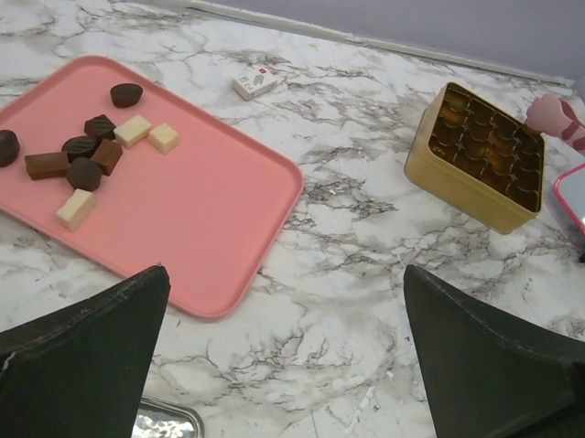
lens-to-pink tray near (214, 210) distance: 16.9 inches
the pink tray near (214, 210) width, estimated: 12.2 inches
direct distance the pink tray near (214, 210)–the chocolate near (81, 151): 5.7 inches
